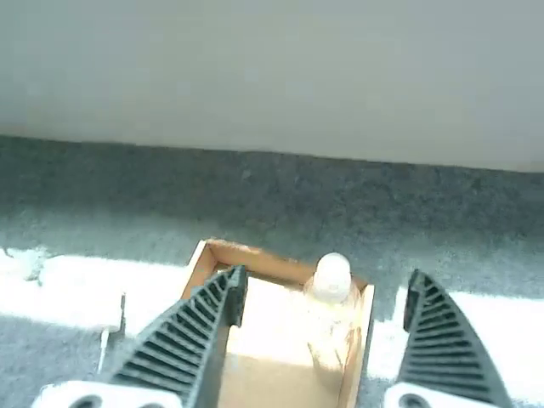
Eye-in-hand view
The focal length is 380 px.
Query: How far would I have to move to get from the point at x=449, y=218 to the point at x=21, y=353 in a straight line? In centimetres, please. Roughly is fine.
Result: Around 42 centimeters
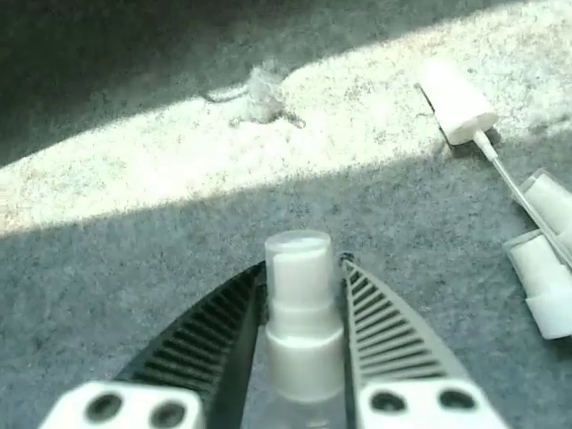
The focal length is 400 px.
Query: How far would I have to move to get from the point at x=230, y=63 to the point at x=95, y=15 in a straight line? In centimetres, please. Roughly is fine.
Result: Around 13 centimeters
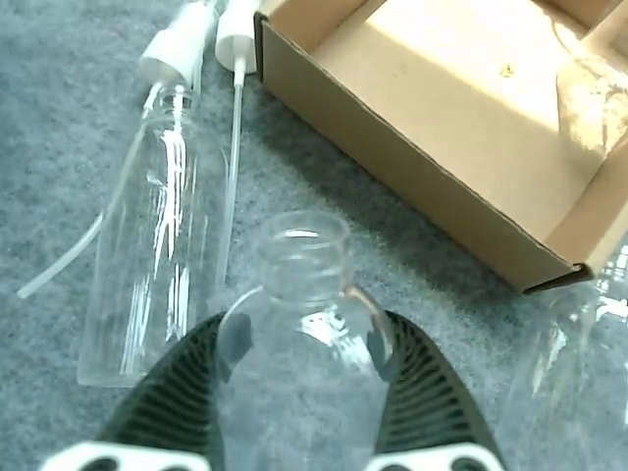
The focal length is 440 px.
Query: How far would I have to move to get from the point at x=575, y=39 to the point at x=587, y=205 in a straight line? In centimetres, please. Roughly is fine.
Result: Around 10 centimeters
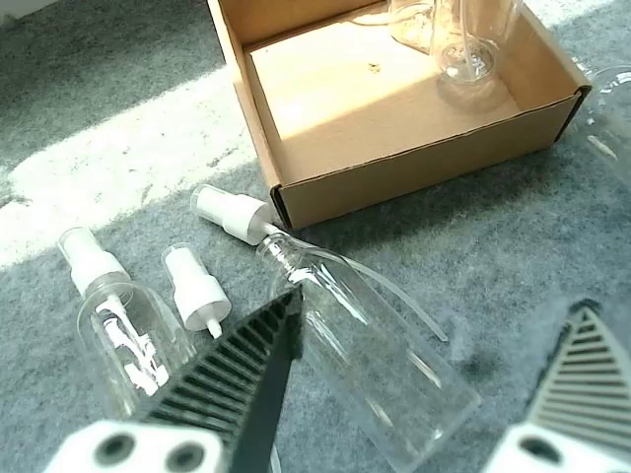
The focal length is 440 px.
Query: How far would I have to move to get from the point at x=382, y=347 to the point at x=409, y=216 in a straight line? In centimetres, please. Roughly is fine.
Result: Around 7 centimeters
